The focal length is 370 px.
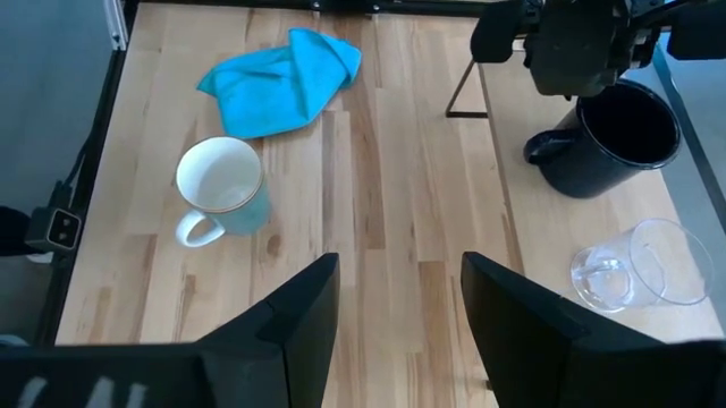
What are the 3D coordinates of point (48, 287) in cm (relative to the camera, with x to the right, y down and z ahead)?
(-40.9, 10.5, 46.1)

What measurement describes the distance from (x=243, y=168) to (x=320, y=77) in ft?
0.734

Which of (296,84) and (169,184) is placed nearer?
(169,184)

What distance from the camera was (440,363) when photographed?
1.549ft

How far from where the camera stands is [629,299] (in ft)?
1.102

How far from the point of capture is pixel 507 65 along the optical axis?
478 mm

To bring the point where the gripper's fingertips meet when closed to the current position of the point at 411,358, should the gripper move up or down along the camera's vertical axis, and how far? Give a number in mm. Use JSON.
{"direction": "down", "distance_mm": 180}

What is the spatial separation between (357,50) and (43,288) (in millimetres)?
558

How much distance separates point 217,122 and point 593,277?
54.7 centimetres

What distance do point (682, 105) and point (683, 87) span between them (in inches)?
5.48

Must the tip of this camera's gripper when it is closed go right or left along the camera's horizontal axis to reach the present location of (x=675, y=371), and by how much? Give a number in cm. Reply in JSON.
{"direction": "right", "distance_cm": 2.3}

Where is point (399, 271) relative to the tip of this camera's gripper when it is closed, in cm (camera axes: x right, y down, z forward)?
(3.1, 7.5, 40.3)

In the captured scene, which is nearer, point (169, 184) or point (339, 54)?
point (169, 184)

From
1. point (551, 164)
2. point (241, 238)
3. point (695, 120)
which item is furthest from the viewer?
point (695, 120)

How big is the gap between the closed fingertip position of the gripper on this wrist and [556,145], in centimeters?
31.8

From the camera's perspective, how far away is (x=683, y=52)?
25.6 cm

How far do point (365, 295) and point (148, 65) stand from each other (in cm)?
51.4

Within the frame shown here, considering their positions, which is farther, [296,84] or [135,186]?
[296,84]

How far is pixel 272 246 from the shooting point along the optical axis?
0.506 meters

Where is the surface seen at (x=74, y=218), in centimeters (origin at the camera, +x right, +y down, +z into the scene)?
(-38.3, 1.8, 47.0)

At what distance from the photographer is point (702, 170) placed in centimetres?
173.1

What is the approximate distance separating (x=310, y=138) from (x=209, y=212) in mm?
225

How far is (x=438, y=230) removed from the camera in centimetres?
54.1

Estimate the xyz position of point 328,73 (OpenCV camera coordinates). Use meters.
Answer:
(-0.068, -0.213, 0.595)

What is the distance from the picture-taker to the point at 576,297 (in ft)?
1.206

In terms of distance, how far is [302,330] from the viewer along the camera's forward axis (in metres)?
0.067

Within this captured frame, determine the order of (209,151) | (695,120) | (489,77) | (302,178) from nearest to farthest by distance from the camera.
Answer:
(209,151), (489,77), (302,178), (695,120)
